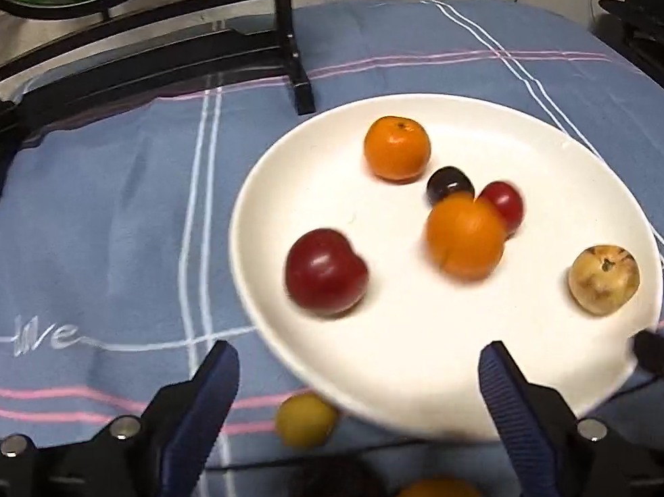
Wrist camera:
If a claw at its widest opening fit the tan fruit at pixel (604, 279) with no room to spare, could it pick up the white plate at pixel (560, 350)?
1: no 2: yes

1

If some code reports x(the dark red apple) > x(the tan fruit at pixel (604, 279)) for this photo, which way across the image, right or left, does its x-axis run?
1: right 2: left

2

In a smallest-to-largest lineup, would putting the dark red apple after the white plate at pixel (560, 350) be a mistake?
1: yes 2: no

1

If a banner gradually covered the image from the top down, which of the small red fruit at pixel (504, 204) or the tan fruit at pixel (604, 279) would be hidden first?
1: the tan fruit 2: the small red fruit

2

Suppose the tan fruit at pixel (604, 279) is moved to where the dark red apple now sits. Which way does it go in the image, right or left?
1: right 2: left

2

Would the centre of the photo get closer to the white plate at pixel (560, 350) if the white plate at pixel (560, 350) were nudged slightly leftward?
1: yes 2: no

1

